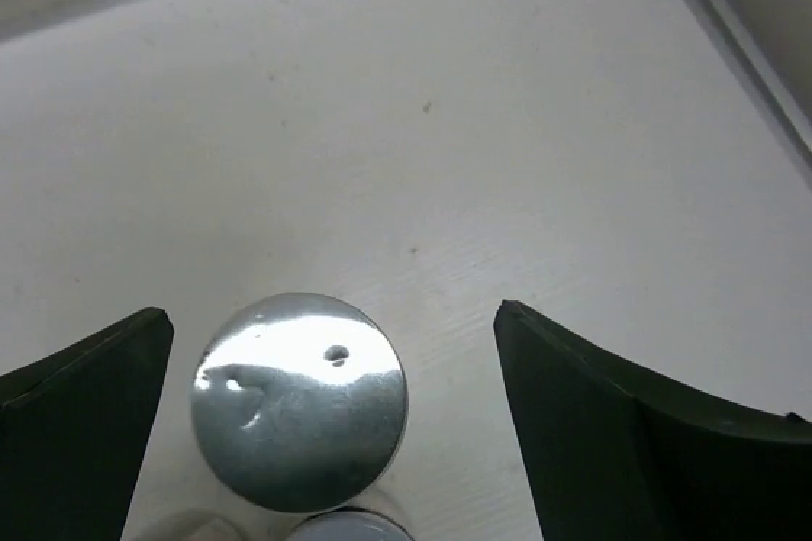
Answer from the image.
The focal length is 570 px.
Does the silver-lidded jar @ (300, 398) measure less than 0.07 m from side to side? Yes.
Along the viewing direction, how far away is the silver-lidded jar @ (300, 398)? 5.8 in.
